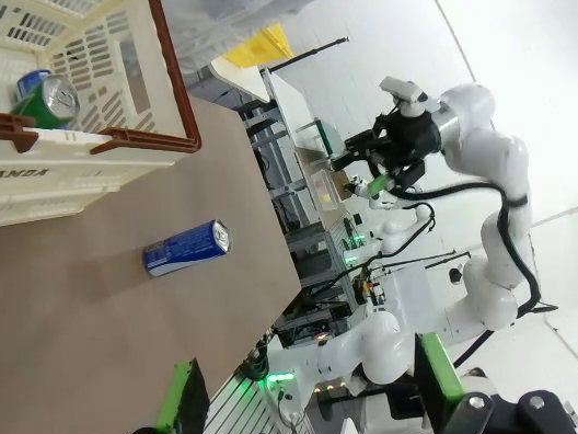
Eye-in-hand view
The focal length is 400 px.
**As seen in the photo, which lies farther from the camera: the point at (335, 223) or the green can @ (47, 100)? Format: JSON**
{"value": "point at (335, 223)"}

**As seen in the photo, which lies farther from the camera: the point at (31, 286) or the point at (527, 377)? Format: JSON**
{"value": "point at (527, 377)"}

**As seen in the photo, which lies farther from the camera: the point at (395, 0) or the point at (550, 376)? Format: JSON**
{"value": "point at (395, 0)"}

